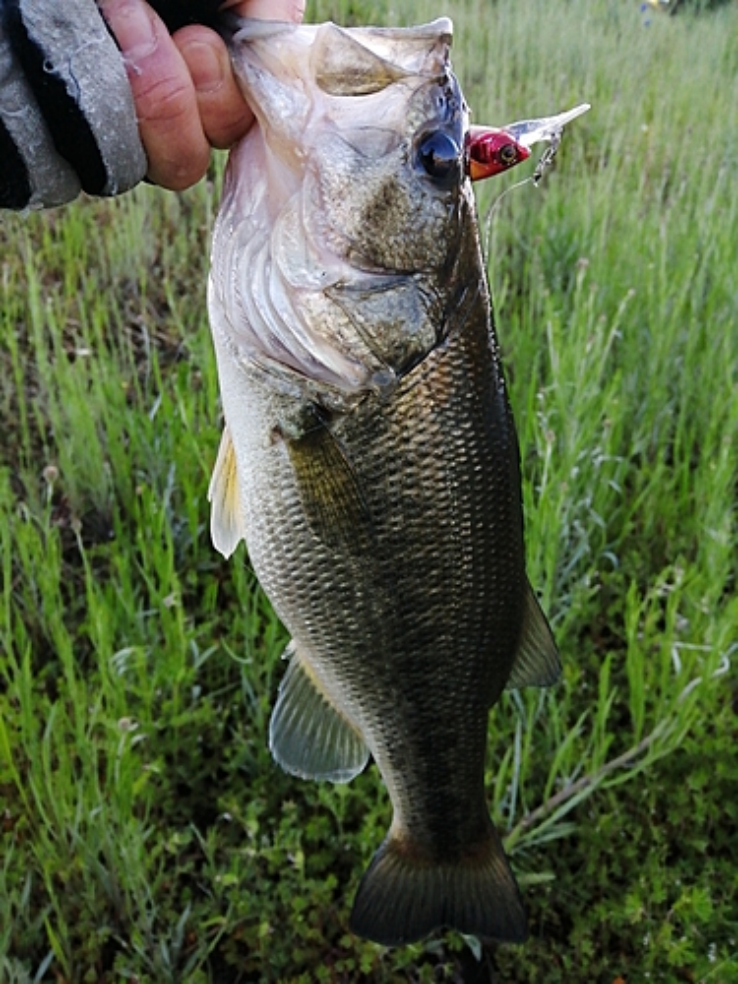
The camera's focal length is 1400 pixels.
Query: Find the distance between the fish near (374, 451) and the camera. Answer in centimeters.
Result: 53.0 centimeters
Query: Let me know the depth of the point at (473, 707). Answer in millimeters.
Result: 586 millimeters
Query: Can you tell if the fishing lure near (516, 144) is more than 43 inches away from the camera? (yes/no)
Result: No
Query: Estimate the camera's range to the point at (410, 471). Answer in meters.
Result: 0.532 meters
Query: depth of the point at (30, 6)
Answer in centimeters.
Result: 44.8 centimeters
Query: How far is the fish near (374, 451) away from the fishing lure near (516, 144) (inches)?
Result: 4.9 inches
